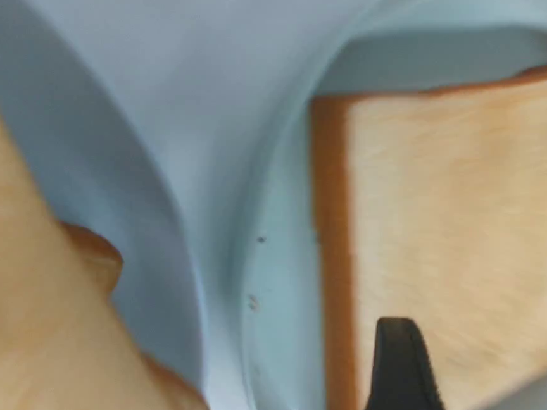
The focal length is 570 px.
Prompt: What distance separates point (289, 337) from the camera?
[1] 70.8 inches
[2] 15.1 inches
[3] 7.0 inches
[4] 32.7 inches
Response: [3] 7.0 inches

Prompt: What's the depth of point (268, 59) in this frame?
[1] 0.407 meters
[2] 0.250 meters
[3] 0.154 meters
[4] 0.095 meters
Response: [3] 0.154 meters

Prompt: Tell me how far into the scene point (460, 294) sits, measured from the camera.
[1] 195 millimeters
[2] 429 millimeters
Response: [1] 195 millimeters

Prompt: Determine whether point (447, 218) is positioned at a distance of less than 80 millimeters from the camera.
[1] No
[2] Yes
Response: [1] No

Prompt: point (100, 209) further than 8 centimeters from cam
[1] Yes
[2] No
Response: [1] Yes

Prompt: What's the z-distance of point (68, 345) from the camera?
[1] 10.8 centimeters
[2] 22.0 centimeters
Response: [1] 10.8 centimeters

